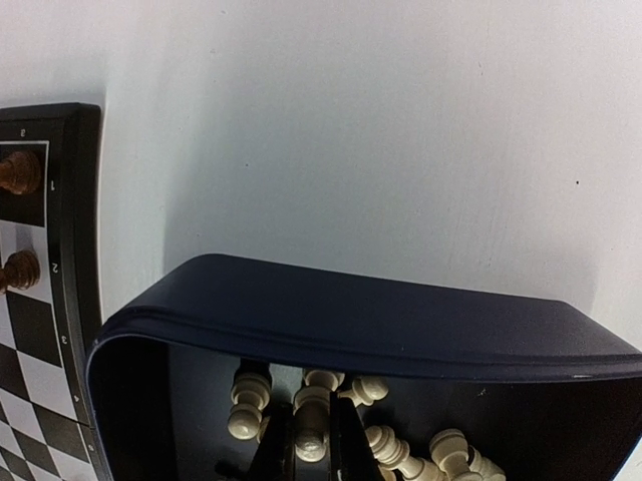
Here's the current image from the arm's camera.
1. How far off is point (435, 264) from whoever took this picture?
~12.1 centimetres
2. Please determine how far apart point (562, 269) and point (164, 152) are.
~16.6 centimetres
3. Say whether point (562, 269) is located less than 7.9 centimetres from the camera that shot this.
nope
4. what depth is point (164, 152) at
~11.4 centimetres
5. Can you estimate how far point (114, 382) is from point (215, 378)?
~5.4 centimetres
